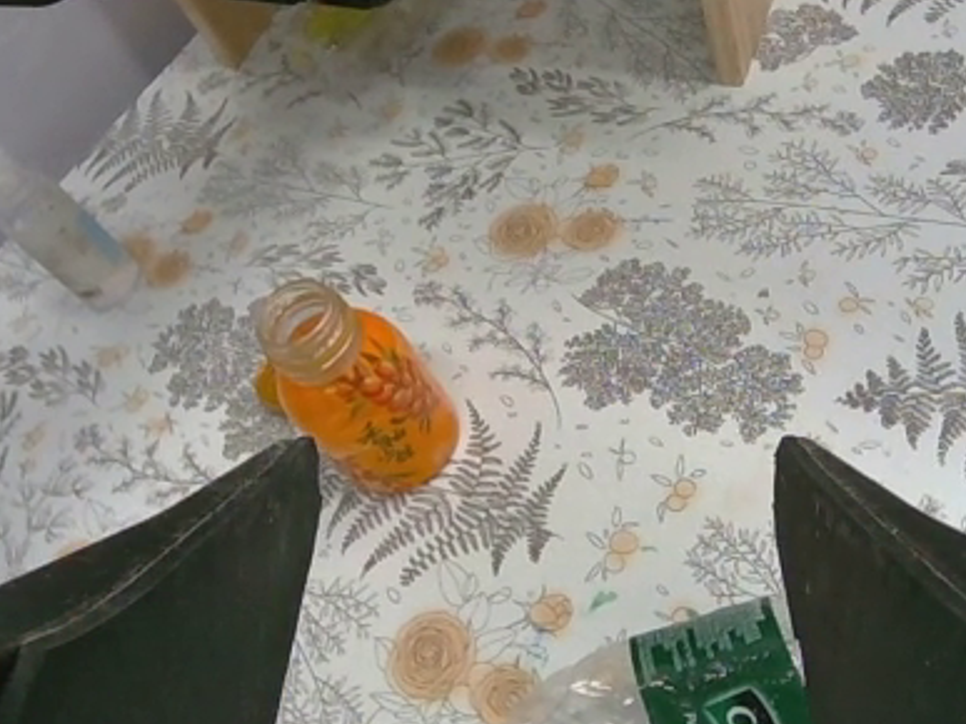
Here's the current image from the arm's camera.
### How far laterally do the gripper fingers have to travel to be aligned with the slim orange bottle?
Around 3.4 inches left.

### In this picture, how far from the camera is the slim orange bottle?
Depth: 16.4 inches.

